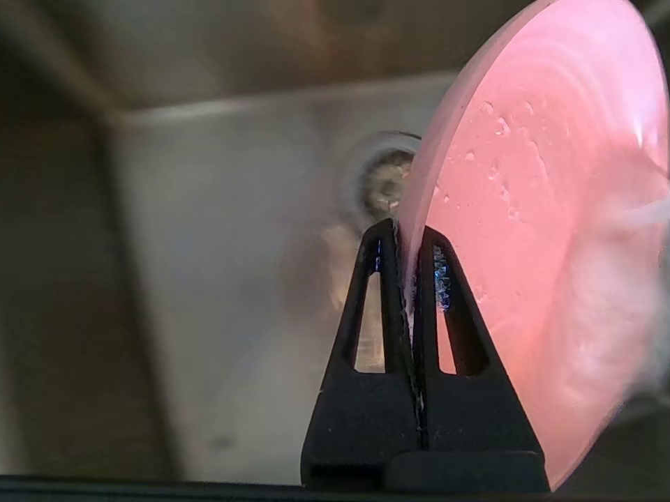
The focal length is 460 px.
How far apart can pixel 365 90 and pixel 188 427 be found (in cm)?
32.9

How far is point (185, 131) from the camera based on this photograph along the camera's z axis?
1.270 feet

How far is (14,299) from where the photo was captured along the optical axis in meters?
0.211

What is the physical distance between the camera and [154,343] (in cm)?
35.9

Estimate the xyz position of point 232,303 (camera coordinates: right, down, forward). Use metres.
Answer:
(-0.086, 0.045, 0.388)

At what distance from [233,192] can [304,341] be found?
143 millimetres

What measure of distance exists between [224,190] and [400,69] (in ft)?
0.622

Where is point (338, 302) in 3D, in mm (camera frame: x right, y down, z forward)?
(3, 46, 404)

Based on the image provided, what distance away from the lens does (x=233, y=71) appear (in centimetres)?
35.7

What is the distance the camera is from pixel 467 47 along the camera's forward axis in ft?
1.310

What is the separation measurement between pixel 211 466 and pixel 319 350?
0.129m

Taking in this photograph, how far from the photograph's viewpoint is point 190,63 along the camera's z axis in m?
0.339

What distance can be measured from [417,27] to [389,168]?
12.0 centimetres

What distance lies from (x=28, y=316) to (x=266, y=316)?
0.642ft

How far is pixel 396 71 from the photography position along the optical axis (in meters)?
0.407

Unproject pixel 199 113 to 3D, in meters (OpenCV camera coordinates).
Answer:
(-0.114, -0.116, 0.388)

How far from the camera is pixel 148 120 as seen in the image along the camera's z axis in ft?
1.236

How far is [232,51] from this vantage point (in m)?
0.334
